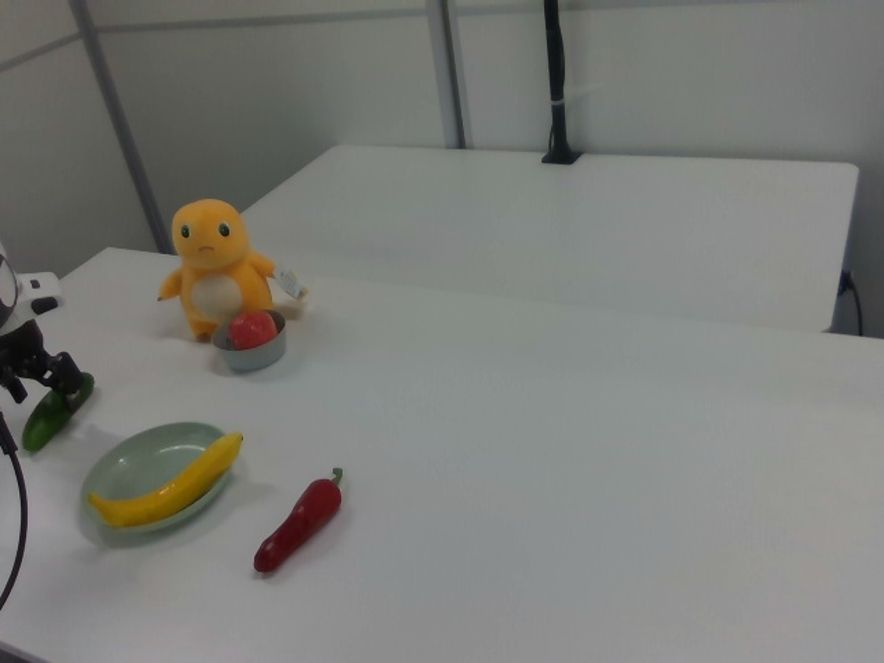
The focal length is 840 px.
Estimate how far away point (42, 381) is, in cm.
119.8
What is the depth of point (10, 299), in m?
1.04
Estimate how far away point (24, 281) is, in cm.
114.6
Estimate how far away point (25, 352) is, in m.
1.16
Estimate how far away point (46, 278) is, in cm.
116.1
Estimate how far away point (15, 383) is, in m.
1.25
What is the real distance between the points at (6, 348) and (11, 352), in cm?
1.0
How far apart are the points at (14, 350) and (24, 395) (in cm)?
15.3
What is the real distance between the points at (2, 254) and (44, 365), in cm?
17.6
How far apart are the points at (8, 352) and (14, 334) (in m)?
0.03
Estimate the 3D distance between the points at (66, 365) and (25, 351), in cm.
5.7
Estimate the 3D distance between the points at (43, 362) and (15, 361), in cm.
3.7
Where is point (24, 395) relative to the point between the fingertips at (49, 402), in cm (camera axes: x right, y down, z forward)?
-4.1, -1.0, 0.8
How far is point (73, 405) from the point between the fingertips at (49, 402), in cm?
5.4
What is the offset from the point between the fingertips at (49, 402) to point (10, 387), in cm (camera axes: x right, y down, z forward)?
-4.8, -2.4, -2.1
